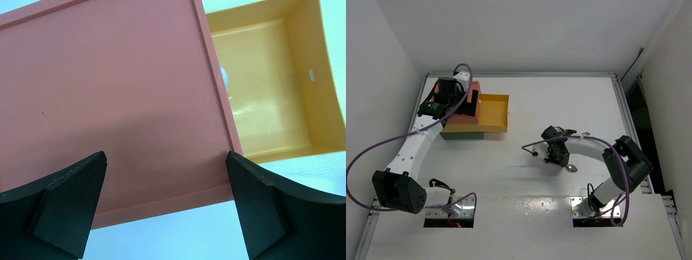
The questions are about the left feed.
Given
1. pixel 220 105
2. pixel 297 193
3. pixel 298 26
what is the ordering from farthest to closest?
pixel 298 26 > pixel 220 105 > pixel 297 193

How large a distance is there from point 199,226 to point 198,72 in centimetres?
30.4

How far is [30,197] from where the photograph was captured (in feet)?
0.239

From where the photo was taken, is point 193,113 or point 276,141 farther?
point 276,141

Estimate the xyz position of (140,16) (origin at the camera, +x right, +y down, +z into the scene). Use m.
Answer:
(-0.027, -0.087, 0.161)

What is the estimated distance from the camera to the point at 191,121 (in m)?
0.154

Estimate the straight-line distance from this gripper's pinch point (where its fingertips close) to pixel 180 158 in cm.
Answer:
1.2

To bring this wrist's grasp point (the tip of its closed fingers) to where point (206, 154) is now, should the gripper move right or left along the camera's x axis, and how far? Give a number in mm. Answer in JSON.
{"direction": "right", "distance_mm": 29}

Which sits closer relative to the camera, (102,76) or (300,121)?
(102,76)

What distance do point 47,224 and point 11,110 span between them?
137mm

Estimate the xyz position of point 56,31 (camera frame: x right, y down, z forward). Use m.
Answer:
(-0.096, -0.079, 0.169)

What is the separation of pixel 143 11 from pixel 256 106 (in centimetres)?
20.6

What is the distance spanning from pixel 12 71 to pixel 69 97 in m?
0.056

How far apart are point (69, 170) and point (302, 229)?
4.07 inches

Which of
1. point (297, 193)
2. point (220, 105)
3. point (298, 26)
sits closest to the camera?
point (297, 193)

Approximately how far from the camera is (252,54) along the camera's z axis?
0.299m

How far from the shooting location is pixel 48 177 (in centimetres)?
9.8

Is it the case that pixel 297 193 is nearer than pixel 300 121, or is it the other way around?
pixel 297 193

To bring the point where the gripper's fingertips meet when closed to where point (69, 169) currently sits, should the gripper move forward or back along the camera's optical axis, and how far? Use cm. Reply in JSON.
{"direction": "back", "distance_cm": 4.1}

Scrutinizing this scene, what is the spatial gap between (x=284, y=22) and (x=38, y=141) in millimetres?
332

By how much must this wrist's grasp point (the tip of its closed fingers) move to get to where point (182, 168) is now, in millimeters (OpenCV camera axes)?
(12, 9, 5)

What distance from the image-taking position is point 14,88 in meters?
0.174

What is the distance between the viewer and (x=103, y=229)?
0.390m

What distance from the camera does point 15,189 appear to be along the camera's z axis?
0.084 metres

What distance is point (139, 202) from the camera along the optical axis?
158 mm

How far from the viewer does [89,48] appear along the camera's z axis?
0.544 ft

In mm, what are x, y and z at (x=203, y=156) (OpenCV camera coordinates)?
(21, 19, 152)
